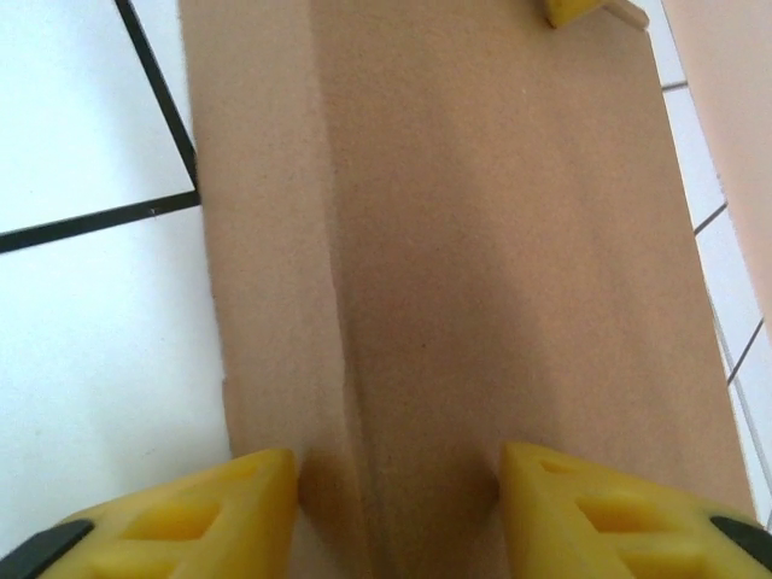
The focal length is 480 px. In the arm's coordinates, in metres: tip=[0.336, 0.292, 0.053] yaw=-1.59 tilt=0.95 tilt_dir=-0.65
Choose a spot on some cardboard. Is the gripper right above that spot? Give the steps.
Cardboard: pixel (454, 264)
Going straight down, the gripper lands at: (396, 470)
Offset right in the image ≈ 0.011 m
Offset up in the image ≈ 0.042 m
Image right, in the arm's axes = (cos(yaw), sin(yaw)) = (cos(-1.59), sin(-1.59)) = (-0.019, -1.000)
Image up, in the arm's axes = (-sin(yaw), cos(yaw)) = (1.000, -0.019)
Move = offset right · image right + offset up · image up = 0.011 · (-0.019, -1.000) + 0.042 · (1.000, -0.019) = (0.042, -0.012) m
Target = tip + move = (0.336, 0.292) + (0.042, -0.012) = (0.378, 0.280) m
Length of the move = √(0.042² + (-0.012)²) = 0.044 m
Lined up (within 0.02 m)? 0.044 ≥ 0.02, so no
